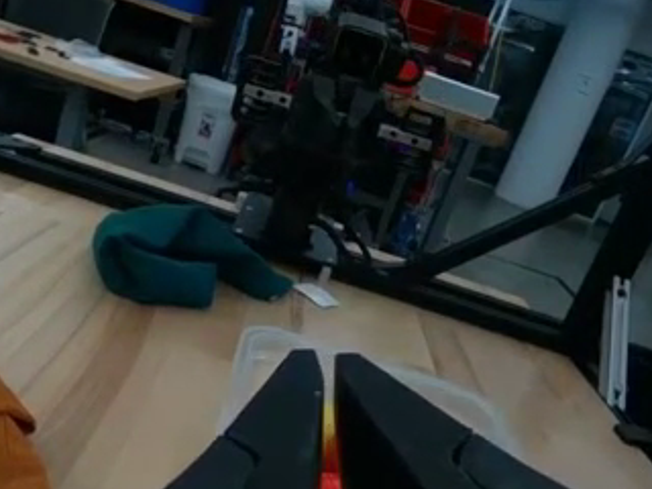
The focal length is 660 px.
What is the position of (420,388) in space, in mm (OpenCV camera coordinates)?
(60, 93, 426)

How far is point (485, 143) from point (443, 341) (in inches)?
79.44

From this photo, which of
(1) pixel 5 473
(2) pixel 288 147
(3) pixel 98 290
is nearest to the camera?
(1) pixel 5 473

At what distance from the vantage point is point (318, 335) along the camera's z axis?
2.007 feet

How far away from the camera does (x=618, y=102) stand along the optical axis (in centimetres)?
544.9

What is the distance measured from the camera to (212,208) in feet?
2.72

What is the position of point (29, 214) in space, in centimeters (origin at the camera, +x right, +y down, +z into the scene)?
(-30.2, -3.0, 64.7)

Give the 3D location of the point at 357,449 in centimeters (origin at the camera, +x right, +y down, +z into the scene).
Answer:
(0.4, 2.8, 8.8)

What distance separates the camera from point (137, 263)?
53.7 cm

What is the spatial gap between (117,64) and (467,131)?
137.6 cm

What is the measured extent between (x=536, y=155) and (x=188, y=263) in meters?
5.36

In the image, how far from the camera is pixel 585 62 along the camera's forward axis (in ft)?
17.67

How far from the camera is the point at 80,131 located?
2.48m

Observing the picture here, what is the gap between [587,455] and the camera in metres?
0.57

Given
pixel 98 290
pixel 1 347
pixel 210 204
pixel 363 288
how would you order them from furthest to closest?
pixel 210 204 > pixel 363 288 > pixel 98 290 > pixel 1 347

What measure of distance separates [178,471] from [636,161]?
23.64 inches

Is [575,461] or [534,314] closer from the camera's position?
[575,461]

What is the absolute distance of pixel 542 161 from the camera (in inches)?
218.55

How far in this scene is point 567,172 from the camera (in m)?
5.52

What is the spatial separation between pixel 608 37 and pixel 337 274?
5.28m

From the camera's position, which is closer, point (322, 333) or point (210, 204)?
point (322, 333)

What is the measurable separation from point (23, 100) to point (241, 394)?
8.251 feet

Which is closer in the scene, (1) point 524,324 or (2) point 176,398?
(2) point 176,398
